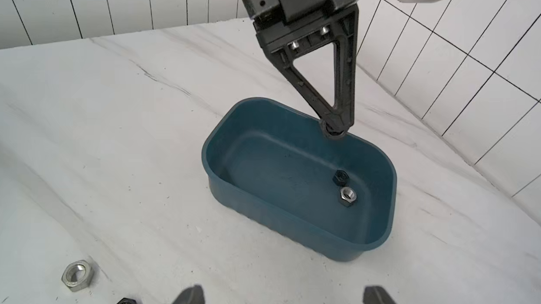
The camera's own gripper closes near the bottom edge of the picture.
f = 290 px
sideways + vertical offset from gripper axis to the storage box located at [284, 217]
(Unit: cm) Left 0.1 cm; down 14.1 cm
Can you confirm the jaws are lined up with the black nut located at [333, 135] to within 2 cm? No
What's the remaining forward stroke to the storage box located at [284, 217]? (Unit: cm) 20.0 cm
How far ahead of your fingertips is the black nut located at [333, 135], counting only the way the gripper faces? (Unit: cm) 14.6 cm
